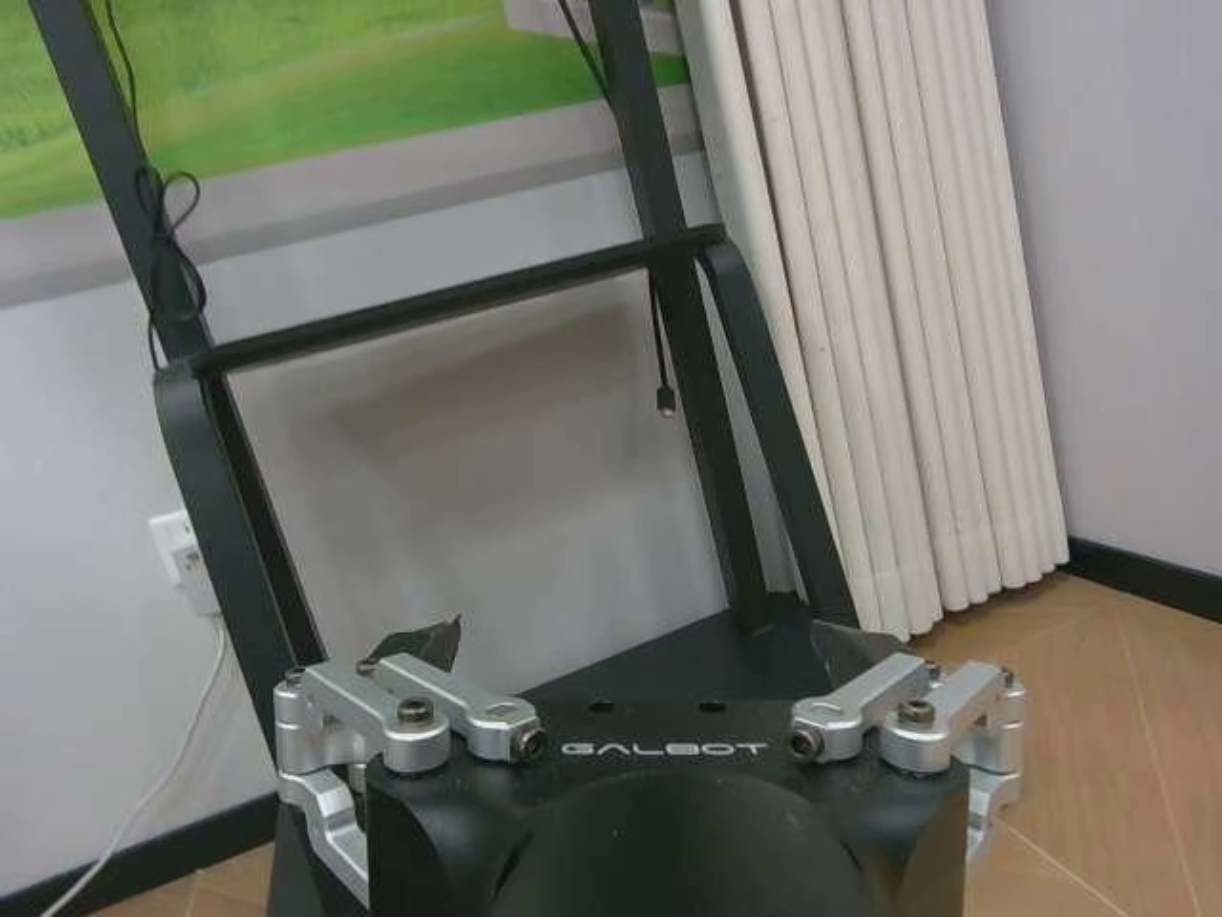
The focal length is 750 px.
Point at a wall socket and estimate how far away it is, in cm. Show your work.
Pixel: (172, 530)
Opposite edges: (166, 515), (201, 614)
Size in pixels = √((201 - 166)² + (614 - 515)²) = 105 px
Real size ≈ 12.0 cm
Distance = focal length × real size / size in pixels = 750 × 12.0 / 105 = 85.7 cm
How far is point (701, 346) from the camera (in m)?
0.871
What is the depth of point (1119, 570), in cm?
99.0
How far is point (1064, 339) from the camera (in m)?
0.960
